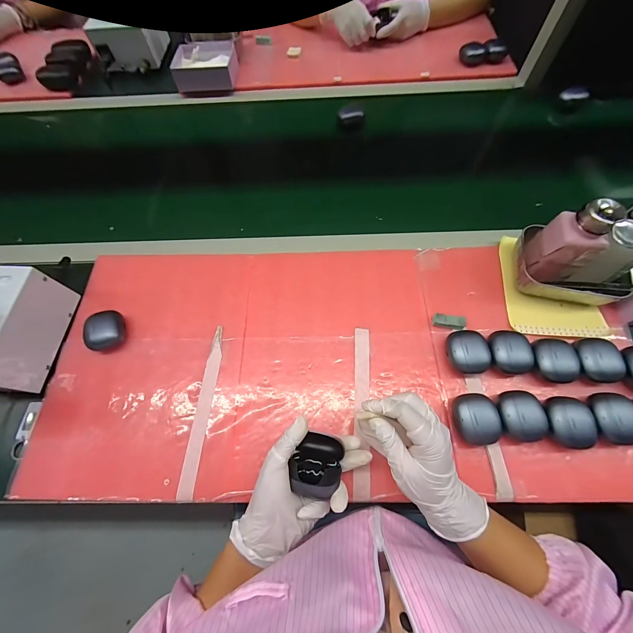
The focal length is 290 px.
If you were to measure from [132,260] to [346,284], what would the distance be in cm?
35.2

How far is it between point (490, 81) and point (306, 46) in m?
0.466

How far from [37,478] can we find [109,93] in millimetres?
892

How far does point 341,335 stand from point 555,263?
29.1cm

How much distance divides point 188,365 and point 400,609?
340 millimetres

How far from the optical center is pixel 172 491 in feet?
1.114

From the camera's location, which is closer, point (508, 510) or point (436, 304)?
point (436, 304)

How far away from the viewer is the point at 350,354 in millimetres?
398

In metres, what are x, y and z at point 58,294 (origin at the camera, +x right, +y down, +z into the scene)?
(-0.377, -0.032, 0.419)

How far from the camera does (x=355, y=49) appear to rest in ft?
2.405

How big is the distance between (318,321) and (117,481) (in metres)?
0.324

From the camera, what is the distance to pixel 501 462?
1.106 ft

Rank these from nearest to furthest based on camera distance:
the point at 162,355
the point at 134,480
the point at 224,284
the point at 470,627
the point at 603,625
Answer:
the point at 470,627
the point at 603,625
the point at 134,480
the point at 162,355
the point at 224,284

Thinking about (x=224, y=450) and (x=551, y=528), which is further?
(x=551, y=528)

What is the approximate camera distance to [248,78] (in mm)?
693

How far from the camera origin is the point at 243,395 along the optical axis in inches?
14.99

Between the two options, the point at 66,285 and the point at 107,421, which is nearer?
the point at 107,421

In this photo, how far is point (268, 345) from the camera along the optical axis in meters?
0.409

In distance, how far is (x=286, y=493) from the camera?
28.2cm

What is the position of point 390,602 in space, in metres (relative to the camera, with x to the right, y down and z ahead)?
(0.057, 0.219, 0.220)

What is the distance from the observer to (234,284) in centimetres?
45.1

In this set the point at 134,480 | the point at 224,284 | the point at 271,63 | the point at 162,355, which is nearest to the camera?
the point at 134,480

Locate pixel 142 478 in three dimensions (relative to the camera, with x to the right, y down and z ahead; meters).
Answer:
(-0.211, 0.197, 0.349)
